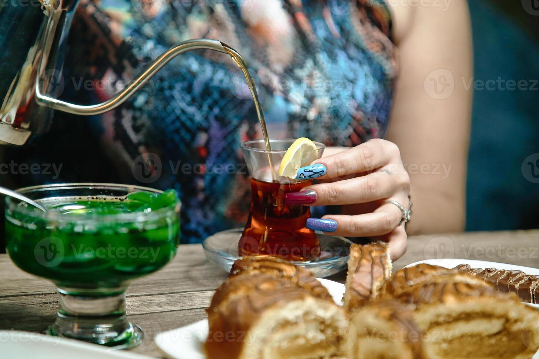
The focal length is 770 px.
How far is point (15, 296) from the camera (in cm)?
53.1
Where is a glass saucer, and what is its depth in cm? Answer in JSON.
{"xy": [317, 266], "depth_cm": 56.7}
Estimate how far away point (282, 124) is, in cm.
77.7
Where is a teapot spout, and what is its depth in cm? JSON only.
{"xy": [132, 84], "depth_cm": 53.9}
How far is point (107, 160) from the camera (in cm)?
77.1
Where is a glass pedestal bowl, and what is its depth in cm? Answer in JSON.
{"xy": [91, 253], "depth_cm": 43.6}
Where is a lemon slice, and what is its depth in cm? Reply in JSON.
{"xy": [297, 157], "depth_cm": 58.7}
